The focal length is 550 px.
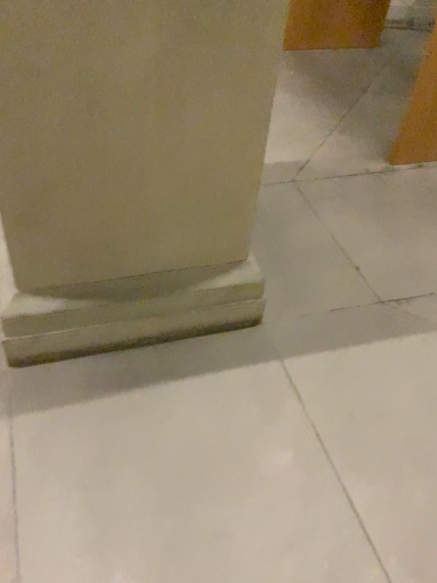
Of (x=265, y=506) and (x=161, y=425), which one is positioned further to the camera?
(x=161, y=425)

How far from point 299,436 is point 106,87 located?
1.08 meters

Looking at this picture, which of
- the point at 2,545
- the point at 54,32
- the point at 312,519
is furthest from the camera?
the point at 312,519

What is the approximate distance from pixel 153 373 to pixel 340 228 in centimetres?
112

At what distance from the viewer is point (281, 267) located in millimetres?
2162

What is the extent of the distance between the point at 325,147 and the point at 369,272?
102 cm

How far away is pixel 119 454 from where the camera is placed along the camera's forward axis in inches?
60.0

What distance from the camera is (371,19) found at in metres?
3.95

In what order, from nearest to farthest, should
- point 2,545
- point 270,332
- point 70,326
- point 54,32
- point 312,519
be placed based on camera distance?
point 54,32 < point 2,545 < point 312,519 < point 70,326 < point 270,332

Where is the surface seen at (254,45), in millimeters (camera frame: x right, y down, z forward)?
(87, -587, 1310)

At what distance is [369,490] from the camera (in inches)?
59.5

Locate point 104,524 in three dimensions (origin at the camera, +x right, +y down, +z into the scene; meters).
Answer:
(-0.28, 0.58, 1.38)

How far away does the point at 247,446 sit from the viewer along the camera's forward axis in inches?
62.1

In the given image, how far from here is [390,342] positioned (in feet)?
6.31

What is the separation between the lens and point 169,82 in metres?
1.31

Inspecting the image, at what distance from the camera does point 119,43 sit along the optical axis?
1.21 meters

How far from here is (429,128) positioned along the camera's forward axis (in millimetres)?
2730

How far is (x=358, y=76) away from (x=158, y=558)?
131 inches

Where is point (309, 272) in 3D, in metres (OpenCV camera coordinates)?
(0.35, -0.07, 2.15)

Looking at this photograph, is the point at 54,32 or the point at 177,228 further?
the point at 177,228

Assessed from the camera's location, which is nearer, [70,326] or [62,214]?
[62,214]

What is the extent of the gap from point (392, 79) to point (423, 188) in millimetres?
1359

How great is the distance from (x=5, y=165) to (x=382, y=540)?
1325 mm
